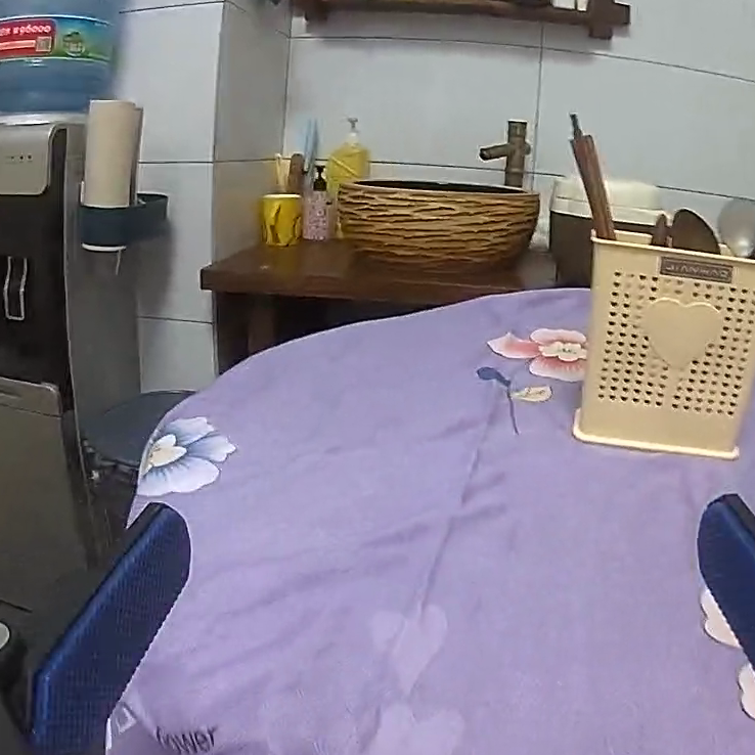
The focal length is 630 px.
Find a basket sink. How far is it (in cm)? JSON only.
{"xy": [439, 222], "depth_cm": 101.6}
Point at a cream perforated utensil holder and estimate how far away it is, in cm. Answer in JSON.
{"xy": [669, 345], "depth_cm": 42.6}
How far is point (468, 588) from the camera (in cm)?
29.2
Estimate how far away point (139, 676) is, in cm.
21.2
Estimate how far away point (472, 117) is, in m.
1.377
